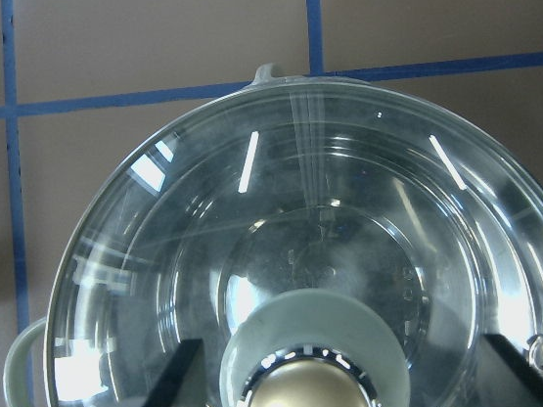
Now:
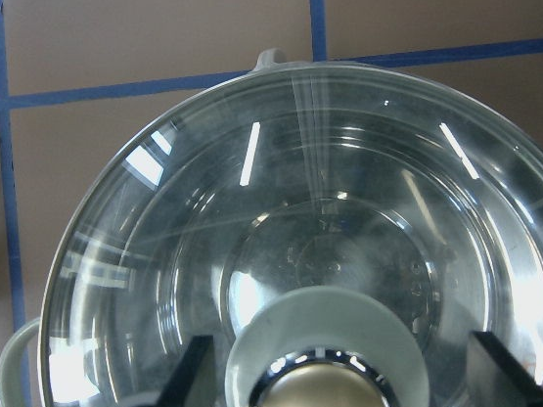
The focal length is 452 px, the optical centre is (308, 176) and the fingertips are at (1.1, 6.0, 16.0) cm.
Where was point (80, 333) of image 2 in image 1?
[84, 332]
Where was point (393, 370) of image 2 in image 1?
[376, 368]
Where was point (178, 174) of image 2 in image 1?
[178, 182]
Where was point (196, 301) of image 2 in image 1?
[194, 303]
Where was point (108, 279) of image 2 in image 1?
[110, 282]
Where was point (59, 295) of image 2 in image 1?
[64, 297]
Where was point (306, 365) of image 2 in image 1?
[294, 361]
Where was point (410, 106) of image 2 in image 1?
[399, 120]
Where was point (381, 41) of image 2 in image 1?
[375, 55]
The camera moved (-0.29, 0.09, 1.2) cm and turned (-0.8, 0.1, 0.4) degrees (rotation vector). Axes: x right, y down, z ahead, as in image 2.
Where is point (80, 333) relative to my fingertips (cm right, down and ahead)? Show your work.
In image 1: (84, 332)
Lens distortion: small
With the camera's turn undone = (84, 332) rotated by (0.8, -0.1, -0.4) degrees = (85, 327)
Shift in y = 327 - 333 = -6 px, too small to triangulate
Depth ≈ 19.4 cm
Right of the camera = (x - centre x) × depth / focal length = (80 - 308) × 19.4 / 452 = -9.8 cm
Down from the camera = (y - centre y) × depth / focal length = (333 - 176) × 19.4 / 452 = 6.7 cm
Offset = (right, down, depth) - fingertips = (-9.8, 6.7, 19.4) - (1.1, 6.0, 16.0) = (-10.9, 0.7, 3.4) cm
If I closed now, would that point be between the fingertips? no
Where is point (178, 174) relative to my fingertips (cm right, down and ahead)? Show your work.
In image 1: (178, 182)
Lens distortion: small
With the camera's turn undone = (178, 182) rotated by (0.8, -0.1, -0.4) degrees = (177, 177)
Shift in y = 177 - 174 = 3 px, too small to triangulate
Depth ≈ 20.8 cm
Right of the camera = (x - centre x) × depth / focal length = (178 - 308) × 20.8 / 452 = -6.0 cm
Down from the camera = (y - centre y) × depth / focal length = (174 - 176) × 20.8 / 452 = -0.1 cm
Offset = (right, down, depth) - fingertips = (-6.0, -0.1, 20.8) - (1.1, 6.0, 16.0) = (-7.1, -6.1, 4.8) cm
If I closed now, would that point be between the fingertips? no
